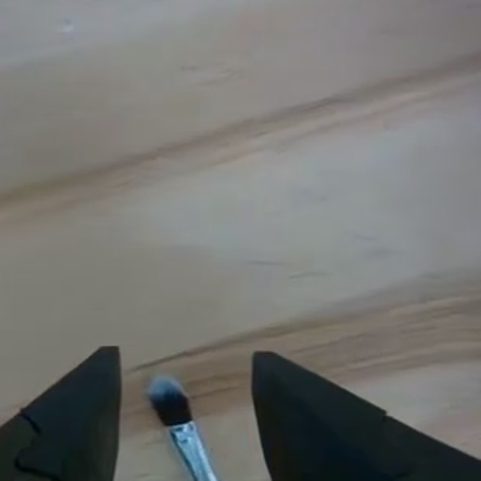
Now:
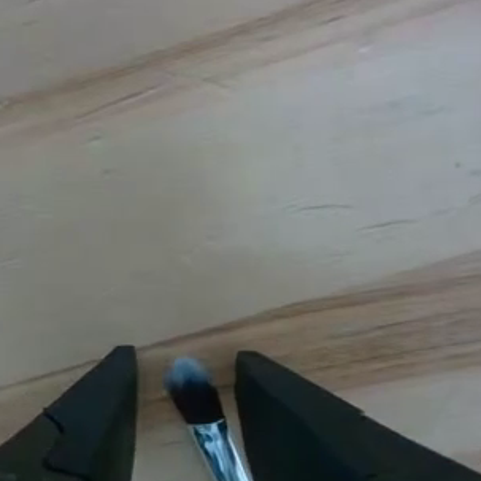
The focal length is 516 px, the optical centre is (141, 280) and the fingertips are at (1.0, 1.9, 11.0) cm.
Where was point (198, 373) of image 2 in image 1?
[174, 386]
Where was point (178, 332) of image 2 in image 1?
[155, 357]
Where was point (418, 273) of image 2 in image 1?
[327, 310]
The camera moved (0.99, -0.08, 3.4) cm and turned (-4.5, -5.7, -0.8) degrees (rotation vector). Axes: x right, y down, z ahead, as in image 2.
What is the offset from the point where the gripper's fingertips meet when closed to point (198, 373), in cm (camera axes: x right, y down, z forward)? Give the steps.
Match in image 1: (174, 386)
Lens distortion: small
Corrected for the turn = (174, 386) rotated by (4.5, 5.7, 0.8) degrees = (224, 346)
Shift in y = 346 − 373 = -27 px
Pixels from centre = 346 − 280 = 66 px
Depth = (focal length × move down − pixels from centre × move ahead) ÷ shift = (516 × (-0.08) − 66 × 3.4) ÷ (-27) = (-41.28 − 224.4) ÷ (-27) = -265.68 ÷ (-27) = 9.8 cm
Right of the camera = (x − centre x) × depth ÷ focal length = (198 − 141) × 9.8 ÷ 516 = 1.1 cm
Down from the camera = (y − centre y) × depth ÷ focal length = (373 − 280) × 9.8 ÷ 516 = 1.8 cm
From the fingertips = (right, down, depth) − fingertips = (1.1, 1.8, 9.8) − (1.0, 1.9, 11.0) = (0.1, -0.1, -1.2) cm
Is that point where the fingertips would close? yes
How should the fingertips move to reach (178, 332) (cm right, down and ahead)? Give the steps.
Match in image 1: (155, 357)
Lens distortion: small
Corrected for the turn = (155, 357) rotated by (4.5, 5.7, 0.8) degrees = (206, 317)
Shift in x = 206 − 178 = 28 px
Pixels from centre = 206 − 141 = 65 px
Depth = (focal length × move right − pixels from centre × move ahead) ÷ shift = (516 × 0.99 − 65 × 3.4) ÷ 28 = (510.84 − 221) ÷ 28 = 289.84 ÷ 28 = 10.4 cm
Right of the camera = (x − centre x) × depth ÷ focal length = (178 − 141) × 10.4 ÷ 516 = 0.7 cm
Down from the camera = (y − centre y) × depth ÷ focal length = (332 − 280) × 10.4 ÷ 516 = 1.0 cm
From the fingertips = (right, down, depth) − fingertips = (0.7, 1.0, 10.4) − (1.0, 1.9, 11.0) = (-0.3, -0.9, -0.6) cm
Is that point where the fingertips would close? maybe
